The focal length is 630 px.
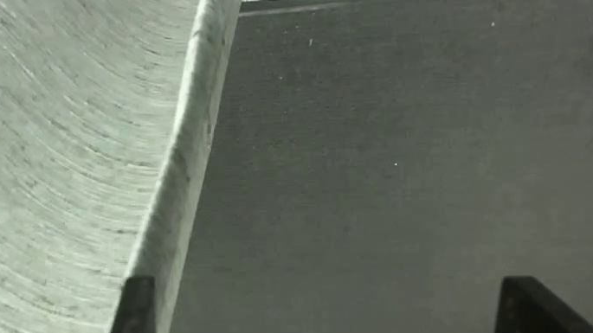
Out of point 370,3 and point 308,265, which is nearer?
point 370,3

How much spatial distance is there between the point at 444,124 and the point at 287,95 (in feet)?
1.39

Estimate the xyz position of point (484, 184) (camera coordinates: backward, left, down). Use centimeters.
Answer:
(-189.7, -52.1, 5.6)

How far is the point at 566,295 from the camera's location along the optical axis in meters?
2.14

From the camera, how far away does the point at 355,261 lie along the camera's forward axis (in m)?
2.11

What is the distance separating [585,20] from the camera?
5.316 ft

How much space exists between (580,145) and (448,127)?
1.109 feet

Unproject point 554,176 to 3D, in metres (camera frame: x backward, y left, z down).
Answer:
(-1.870, -0.693, 0.034)

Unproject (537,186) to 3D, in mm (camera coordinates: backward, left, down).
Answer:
(-1893, -658, 61)

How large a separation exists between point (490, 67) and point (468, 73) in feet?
0.17

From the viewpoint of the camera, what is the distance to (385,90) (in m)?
1.73

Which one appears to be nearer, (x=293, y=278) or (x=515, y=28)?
(x=515, y=28)

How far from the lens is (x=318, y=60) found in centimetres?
168.6

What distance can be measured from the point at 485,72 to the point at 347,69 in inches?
13.18

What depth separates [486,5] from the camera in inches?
63.04

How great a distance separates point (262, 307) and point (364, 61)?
3.385 ft

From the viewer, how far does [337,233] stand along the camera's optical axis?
2.04 m

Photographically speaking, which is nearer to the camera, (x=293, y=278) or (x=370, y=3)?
(x=370, y=3)

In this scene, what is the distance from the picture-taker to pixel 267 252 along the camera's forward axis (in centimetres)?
211.8

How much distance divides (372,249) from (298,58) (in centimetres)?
71.2

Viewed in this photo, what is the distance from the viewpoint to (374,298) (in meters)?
2.22
